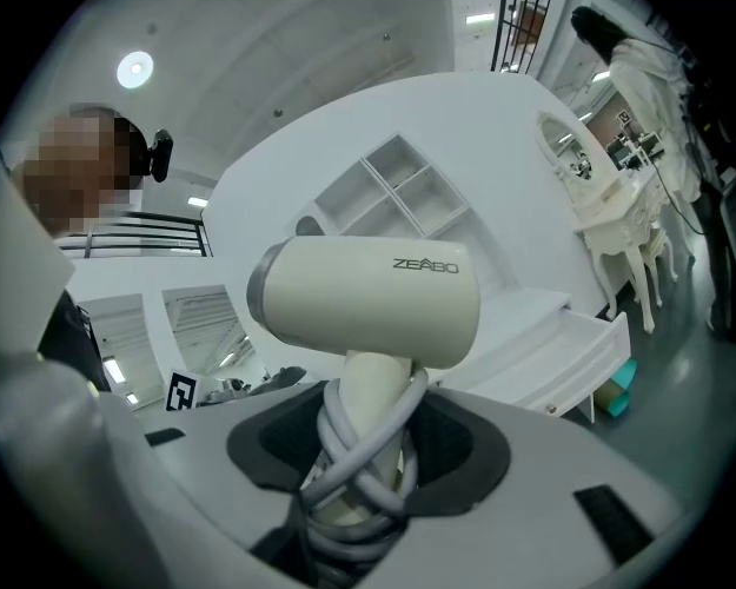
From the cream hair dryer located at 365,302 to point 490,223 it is 104.2 centimetres.
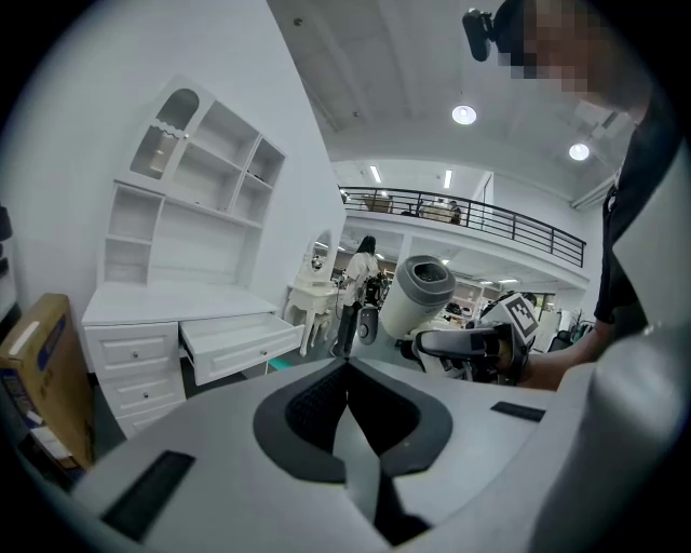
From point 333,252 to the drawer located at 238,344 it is 224.2 centimetres.
